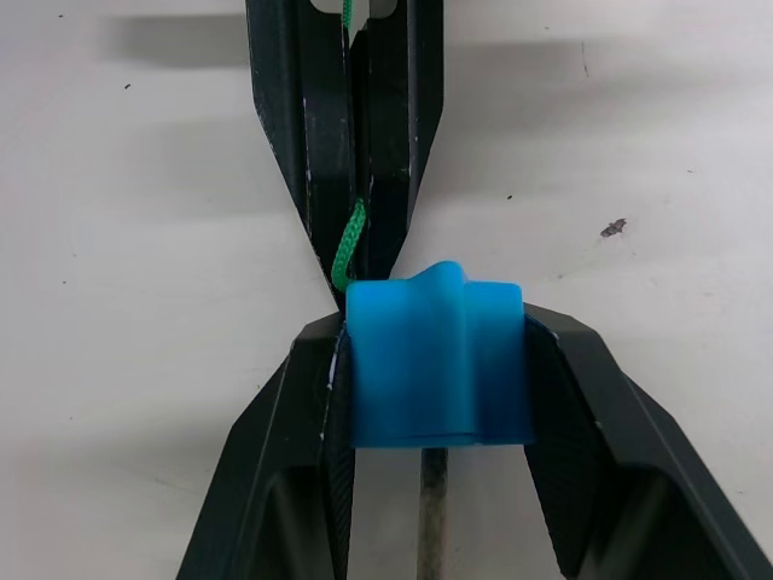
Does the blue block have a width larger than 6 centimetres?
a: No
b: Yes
a

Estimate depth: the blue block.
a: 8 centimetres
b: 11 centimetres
a

